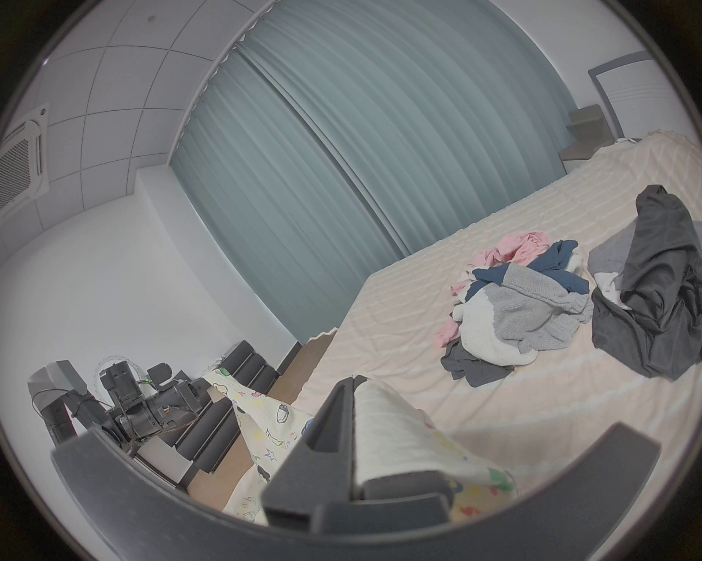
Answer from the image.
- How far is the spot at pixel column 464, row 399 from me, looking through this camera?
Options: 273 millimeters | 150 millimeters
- 273 millimeters
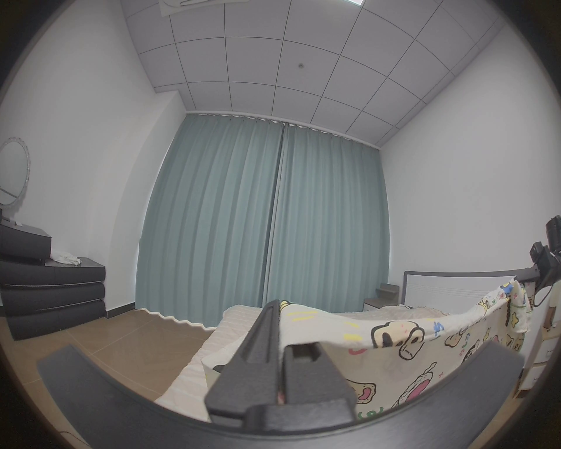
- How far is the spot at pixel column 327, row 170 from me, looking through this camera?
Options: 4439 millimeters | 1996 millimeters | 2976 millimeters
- 1996 millimeters
